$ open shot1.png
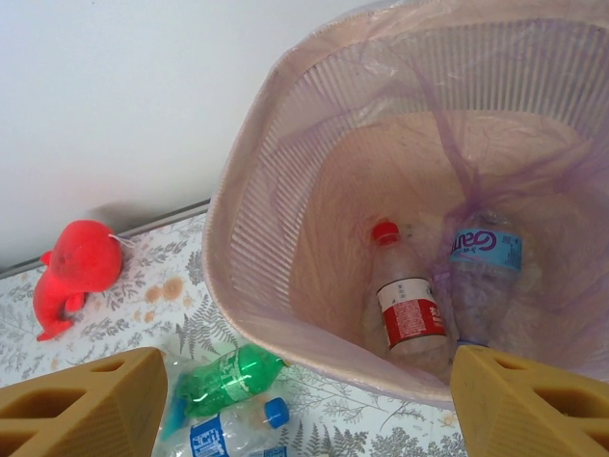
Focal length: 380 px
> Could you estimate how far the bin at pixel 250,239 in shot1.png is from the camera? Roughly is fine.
26 centimetres
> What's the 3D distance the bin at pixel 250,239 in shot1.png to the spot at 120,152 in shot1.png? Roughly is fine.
44 centimetres
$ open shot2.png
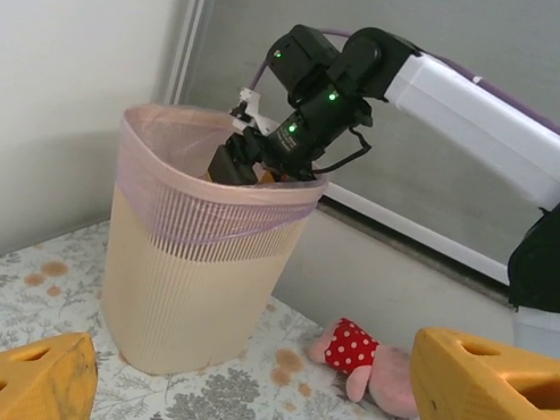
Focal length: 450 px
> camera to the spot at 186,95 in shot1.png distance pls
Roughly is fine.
51 centimetres
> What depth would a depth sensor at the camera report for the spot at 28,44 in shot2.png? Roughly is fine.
61 centimetres
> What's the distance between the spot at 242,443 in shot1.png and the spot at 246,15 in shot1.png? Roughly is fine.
49 centimetres
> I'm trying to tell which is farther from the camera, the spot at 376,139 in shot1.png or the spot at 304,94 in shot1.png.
the spot at 376,139 in shot1.png
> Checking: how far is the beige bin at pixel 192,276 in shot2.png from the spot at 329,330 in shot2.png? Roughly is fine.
29 centimetres
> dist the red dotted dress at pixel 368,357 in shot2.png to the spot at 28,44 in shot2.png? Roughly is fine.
68 centimetres
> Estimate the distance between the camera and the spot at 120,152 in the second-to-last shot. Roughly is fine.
59 centimetres
